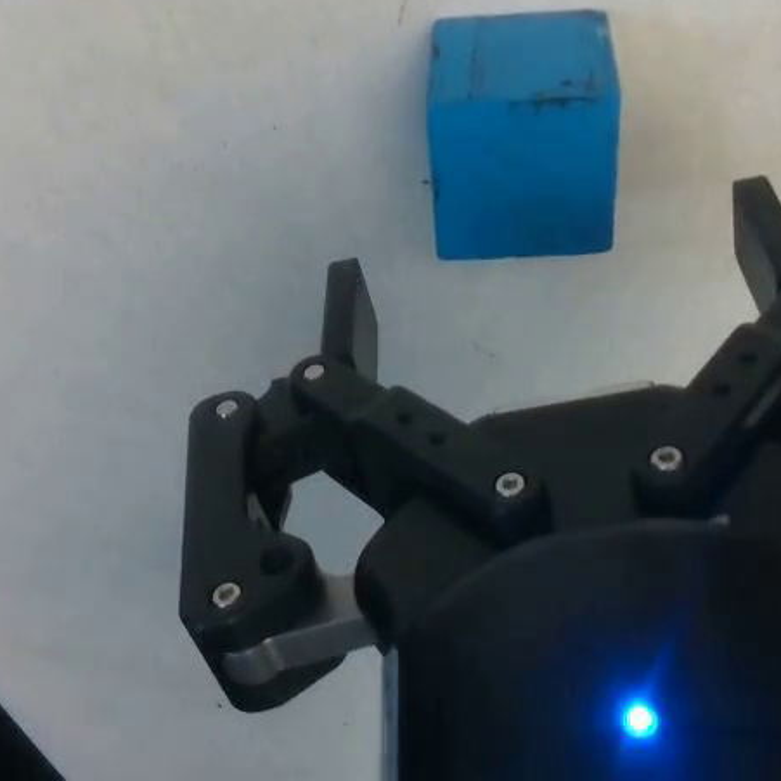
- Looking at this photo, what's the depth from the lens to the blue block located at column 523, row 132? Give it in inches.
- 10.6 inches.
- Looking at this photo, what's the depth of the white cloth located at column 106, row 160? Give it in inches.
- 13.4 inches.
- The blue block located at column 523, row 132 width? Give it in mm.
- 49 millimeters.
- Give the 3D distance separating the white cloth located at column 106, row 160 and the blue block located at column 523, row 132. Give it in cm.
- 14.6 centimeters.
